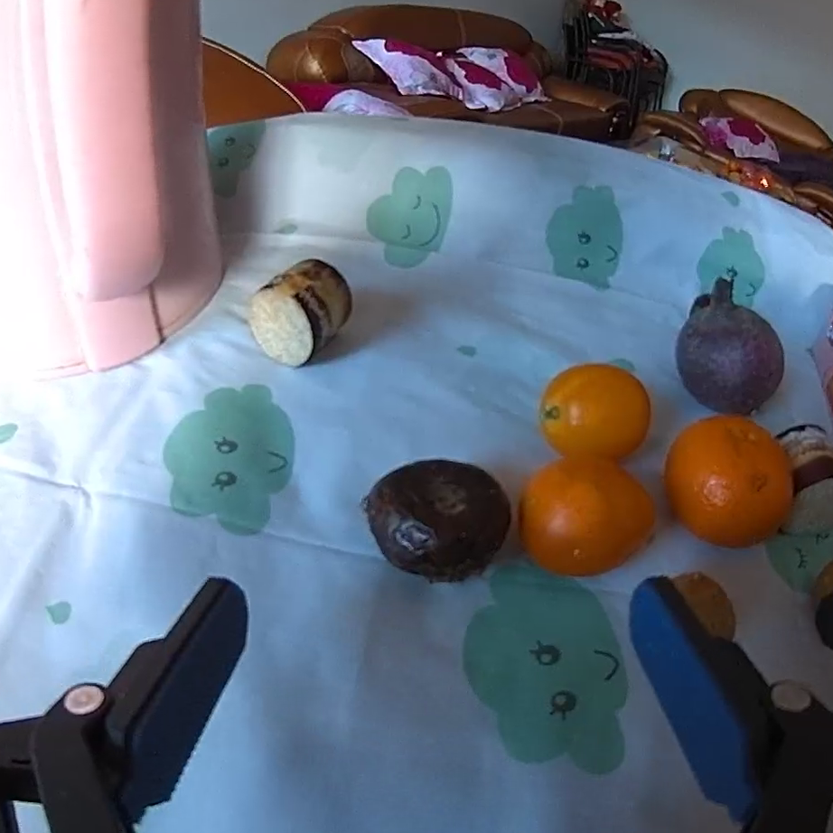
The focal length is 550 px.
Q1. Horizontally in the camera view, the space between the dark round fruit at (437, 519) and the tall pink kettle lies on which side of the dark round fruit at (437, 519), left or right?
A: left B: right
A1. A

Q2. After a 90-degree counterclockwise rotation of the image, is the tall pink kettle positioned below or above the dark round fruit at (437, 519)?
A: above B: below
A2. B

